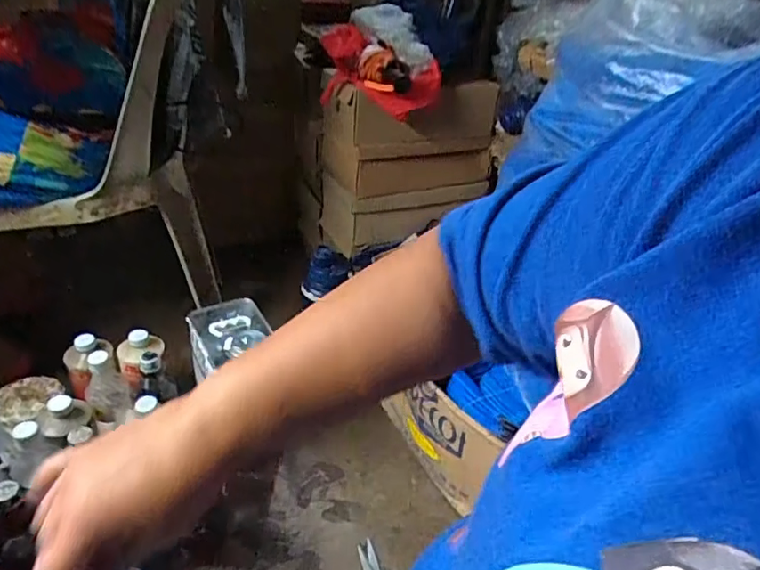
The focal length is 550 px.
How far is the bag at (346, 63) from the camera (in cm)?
99.7
